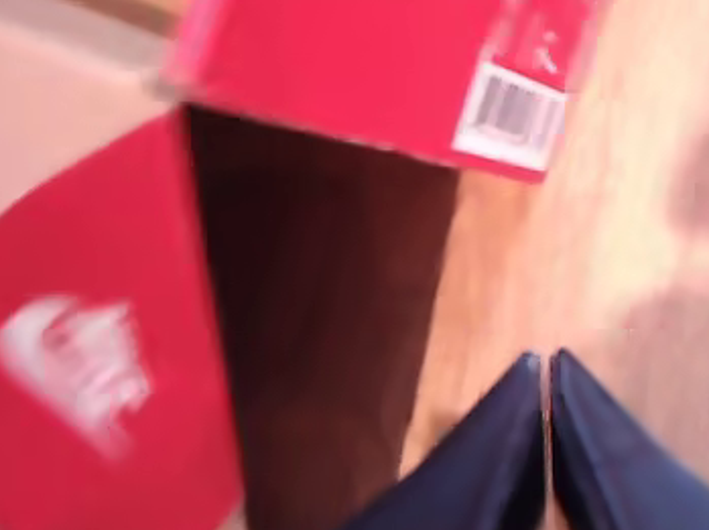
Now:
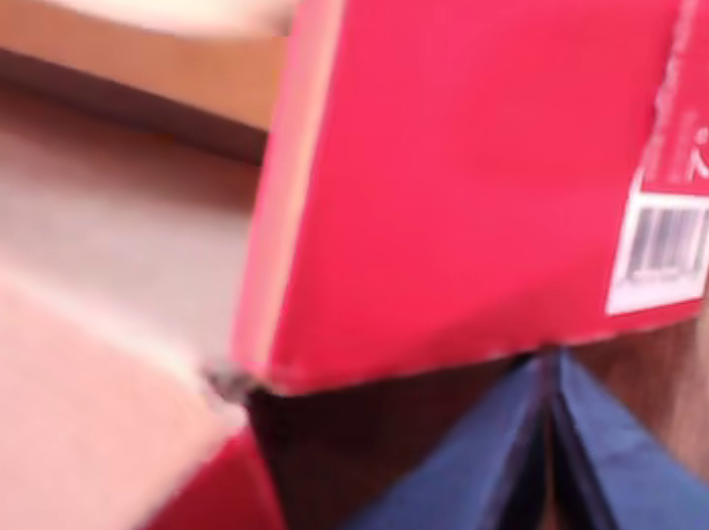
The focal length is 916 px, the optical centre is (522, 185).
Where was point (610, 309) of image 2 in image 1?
[456, 145]
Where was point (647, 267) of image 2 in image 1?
[492, 124]
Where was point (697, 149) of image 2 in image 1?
[545, 46]
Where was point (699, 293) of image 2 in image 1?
[541, 167]
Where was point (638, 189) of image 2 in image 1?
[488, 58]
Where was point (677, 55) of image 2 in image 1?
out of view
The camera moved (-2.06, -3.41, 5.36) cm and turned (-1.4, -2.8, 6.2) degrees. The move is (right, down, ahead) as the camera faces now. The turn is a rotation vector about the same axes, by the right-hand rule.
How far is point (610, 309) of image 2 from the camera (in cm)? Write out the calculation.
In image 1: (456, 145)
Lens distortion: small
With the camera's turn undone = (456, 145) rotated by (1.4, 2.8, -6.2) degrees = (496, 128)
Parallax in y = 128 - 309 = -181 px
Pixels from centre = 128 - 185 = -57 px
Depth = (focal length · move down - pixels from centre · move ahead) / parallax = (916 · (-3.41) - (-57) · 5.36) / (-181) = (-3123.56 - (-305.52)) / (-181) = -2818.04 / (-181) = 15.6 cm
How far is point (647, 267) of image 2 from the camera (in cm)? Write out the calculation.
In image 1: (492, 124)
Lens distortion: small
With the camera's turn undone = (492, 124) rotated by (1.4, 2.8, -6.2) degrees = (529, 103)
Parallax in y = 103 - 267 = -164 px
Pixels from centre = 103 - 185 = -82 px
Depth = (focal length · move down - pixels from centre · move ahead) / parallax = (916 · (-3.41) - (-82) · 5.36) / (-164) = (-3123.56 - (-439.52)) / (-164) = -2684.04 / (-164) = 16.4 cm
